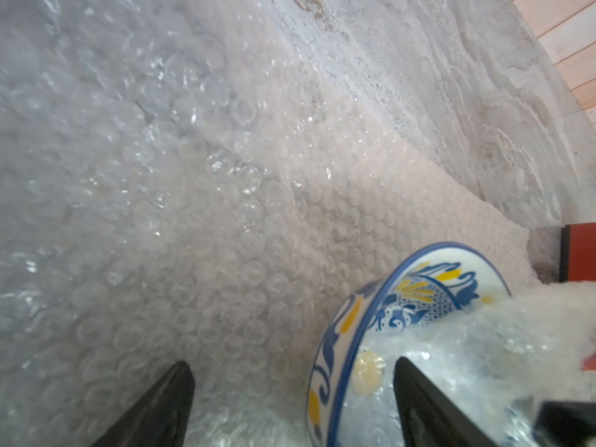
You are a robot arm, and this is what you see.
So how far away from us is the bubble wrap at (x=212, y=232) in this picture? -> The distance from the camera to the bubble wrap at (x=212, y=232) is 4.2 in.
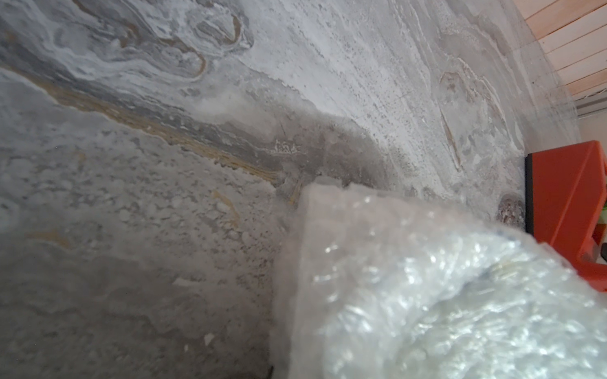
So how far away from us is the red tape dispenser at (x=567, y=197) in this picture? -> The distance from the camera to the red tape dispenser at (x=567, y=197) is 11.0 in.
